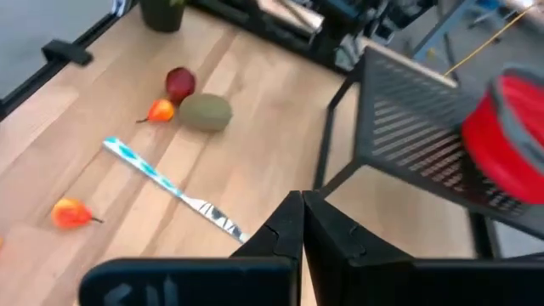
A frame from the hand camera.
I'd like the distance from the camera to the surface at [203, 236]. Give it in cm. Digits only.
33.6

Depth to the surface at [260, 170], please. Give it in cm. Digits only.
41.0

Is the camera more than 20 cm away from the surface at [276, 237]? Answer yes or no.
No.

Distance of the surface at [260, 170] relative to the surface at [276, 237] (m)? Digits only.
0.344

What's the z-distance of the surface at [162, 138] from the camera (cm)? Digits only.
38.5

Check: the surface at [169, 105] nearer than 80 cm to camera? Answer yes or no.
Yes.

